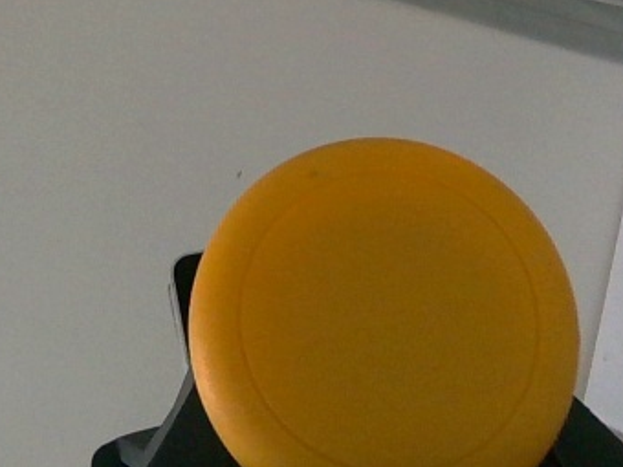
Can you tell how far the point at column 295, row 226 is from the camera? 6.8 cm
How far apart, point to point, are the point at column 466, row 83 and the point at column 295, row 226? 77.9 cm
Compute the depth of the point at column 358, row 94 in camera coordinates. 80.2 cm
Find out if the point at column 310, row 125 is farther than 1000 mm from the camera No
